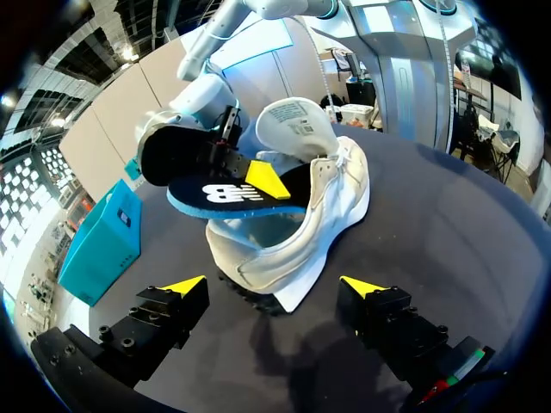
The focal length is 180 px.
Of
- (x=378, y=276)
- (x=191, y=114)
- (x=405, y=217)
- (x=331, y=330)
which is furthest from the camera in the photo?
(x=191, y=114)

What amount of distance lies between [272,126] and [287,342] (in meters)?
0.23

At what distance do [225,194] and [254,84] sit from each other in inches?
90.28

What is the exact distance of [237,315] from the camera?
0.20 meters

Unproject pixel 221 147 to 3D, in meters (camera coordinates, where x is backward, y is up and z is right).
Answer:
(-0.179, 0.066, -0.055)

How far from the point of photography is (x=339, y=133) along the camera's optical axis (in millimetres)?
425

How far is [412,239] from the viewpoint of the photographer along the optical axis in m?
0.18

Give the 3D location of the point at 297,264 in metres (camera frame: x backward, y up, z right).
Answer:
(-0.168, -0.052, 0.022)

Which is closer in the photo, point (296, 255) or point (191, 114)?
point (296, 255)

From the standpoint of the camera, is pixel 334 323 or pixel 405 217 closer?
pixel 334 323

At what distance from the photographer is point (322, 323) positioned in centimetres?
16.1

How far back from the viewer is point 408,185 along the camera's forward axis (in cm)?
23.9

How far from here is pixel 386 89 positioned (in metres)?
0.50

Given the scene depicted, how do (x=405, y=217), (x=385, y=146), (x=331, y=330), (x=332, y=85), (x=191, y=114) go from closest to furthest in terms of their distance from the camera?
(x=331, y=330)
(x=405, y=217)
(x=191, y=114)
(x=385, y=146)
(x=332, y=85)

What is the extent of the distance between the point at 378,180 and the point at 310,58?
8.810 ft

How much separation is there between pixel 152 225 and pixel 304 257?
0.45m

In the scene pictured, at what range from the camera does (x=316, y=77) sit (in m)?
2.10

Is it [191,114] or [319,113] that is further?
[191,114]

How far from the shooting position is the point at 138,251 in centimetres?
35.1

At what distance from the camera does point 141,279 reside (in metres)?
0.29

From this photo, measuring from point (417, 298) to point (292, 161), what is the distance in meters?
0.22

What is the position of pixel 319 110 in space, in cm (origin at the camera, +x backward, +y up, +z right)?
(-15.6, 9.8, 4.5)

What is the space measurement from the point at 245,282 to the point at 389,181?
27.1 cm
